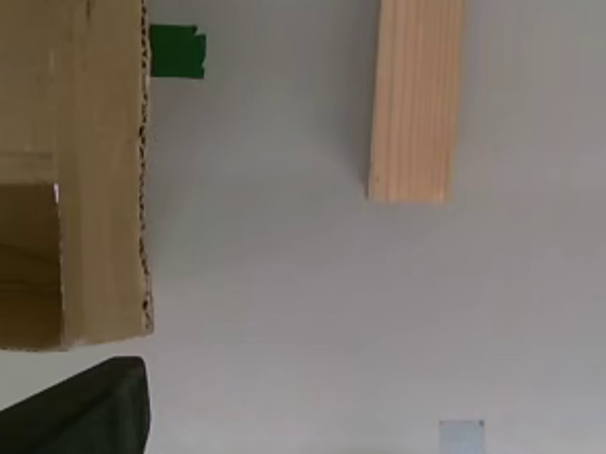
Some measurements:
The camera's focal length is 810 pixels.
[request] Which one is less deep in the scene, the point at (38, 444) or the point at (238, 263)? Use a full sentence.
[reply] For the point at (38, 444) versus the point at (238, 263), closer to the camera is the point at (38, 444).
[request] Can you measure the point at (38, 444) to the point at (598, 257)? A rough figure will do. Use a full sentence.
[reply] A straight line from the point at (38, 444) to the point at (598, 257) would be 373 mm long.
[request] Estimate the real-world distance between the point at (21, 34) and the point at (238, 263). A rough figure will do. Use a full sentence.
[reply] The point at (238, 263) lies at a distance from the point at (21, 34) of about 153 mm.
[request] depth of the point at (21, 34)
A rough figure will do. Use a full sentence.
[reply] From where the picture was taken, the point at (21, 34) is about 410 mm away.
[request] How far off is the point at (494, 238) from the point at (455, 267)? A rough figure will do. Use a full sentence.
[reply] The distance separating the point at (455, 267) and the point at (494, 238) is roughly 25 mm.
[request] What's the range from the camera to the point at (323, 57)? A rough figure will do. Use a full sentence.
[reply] The depth of the point at (323, 57) is 406 mm.
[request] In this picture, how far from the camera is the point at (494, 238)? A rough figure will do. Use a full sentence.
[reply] From where the picture was taken, the point at (494, 238) is about 412 mm away.
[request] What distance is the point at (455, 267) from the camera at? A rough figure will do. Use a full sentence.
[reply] By my estimate, the point at (455, 267) is 415 mm from the camera.
